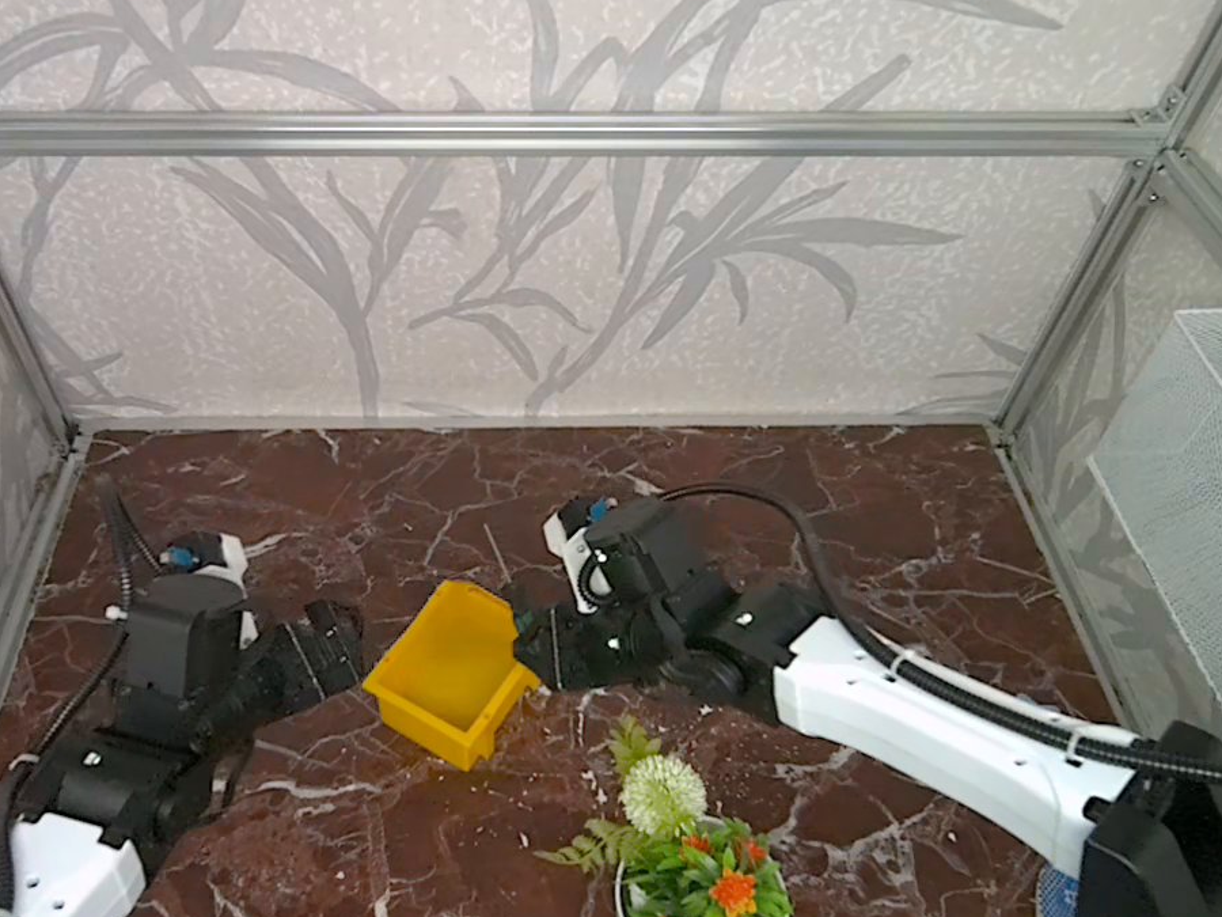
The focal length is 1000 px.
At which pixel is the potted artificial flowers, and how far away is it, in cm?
(705, 897), 68.5 cm
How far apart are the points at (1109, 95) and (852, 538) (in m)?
0.498
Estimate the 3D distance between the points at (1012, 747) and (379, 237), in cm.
81.1
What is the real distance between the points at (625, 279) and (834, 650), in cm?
65.3
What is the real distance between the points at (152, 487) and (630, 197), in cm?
63.4
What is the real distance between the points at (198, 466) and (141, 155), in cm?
35.9
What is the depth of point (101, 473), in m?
1.193
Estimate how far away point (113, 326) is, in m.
1.163
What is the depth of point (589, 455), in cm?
121.5
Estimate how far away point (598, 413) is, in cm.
126.4
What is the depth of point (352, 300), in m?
1.141
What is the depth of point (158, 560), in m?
0.685
